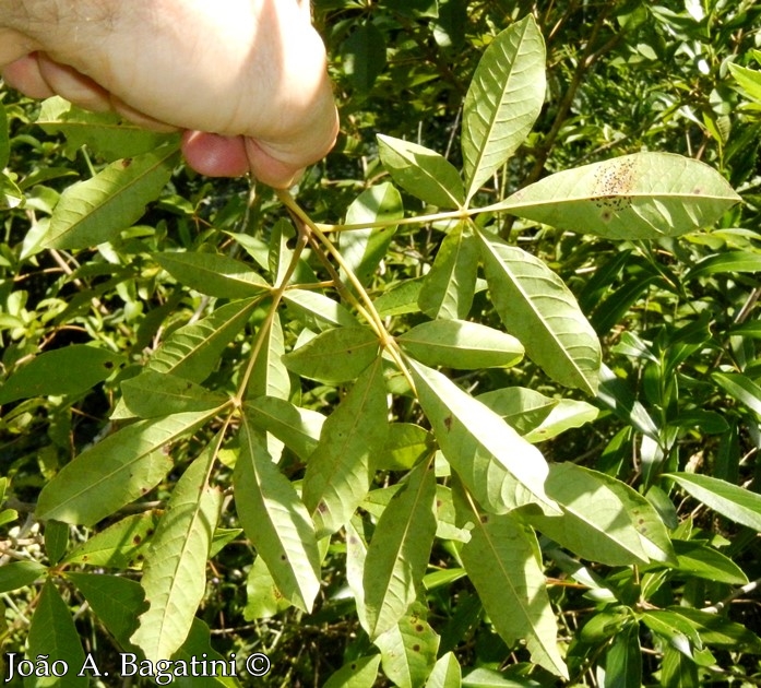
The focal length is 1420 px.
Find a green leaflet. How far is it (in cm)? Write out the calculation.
Position in the image: (627, 197)
Edges: (491, 208), (734, 192)
Apparent span = sqrt((734 - 491)**2 + (208 - 192)**2) = 244 px
Real span ~ 9.0 cm
Depth = focal length * real span / apparent span = 1420 * 9.0 / 244 = 52.4 cm
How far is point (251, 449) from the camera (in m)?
0.559
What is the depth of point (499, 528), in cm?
54.4
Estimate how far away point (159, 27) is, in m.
0.523
